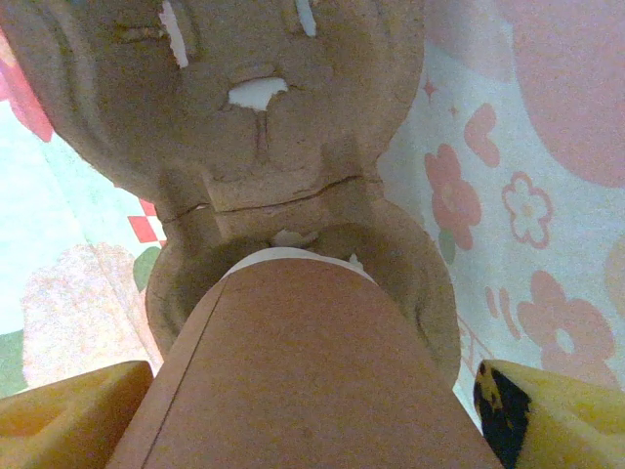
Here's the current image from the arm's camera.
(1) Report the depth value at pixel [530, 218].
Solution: Measured from the camera, pixel [530, 218] is 6.6 in away.
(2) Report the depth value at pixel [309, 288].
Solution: Measured from the camera, pixel [309, 288] is 3.6 in away.
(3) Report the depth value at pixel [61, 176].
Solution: Measured from the camera, pixel [61, 176] is 6.2 in away.
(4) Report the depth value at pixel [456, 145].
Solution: Measured from the camera, pixel [456, 145] is 6.1 in away.
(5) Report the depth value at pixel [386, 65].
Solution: Measured from the camera, pixel [386, 65] is 5.0 in away.
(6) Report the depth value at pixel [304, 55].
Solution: Measured from the camera, pixel [304, 55] is 5.3 in away.
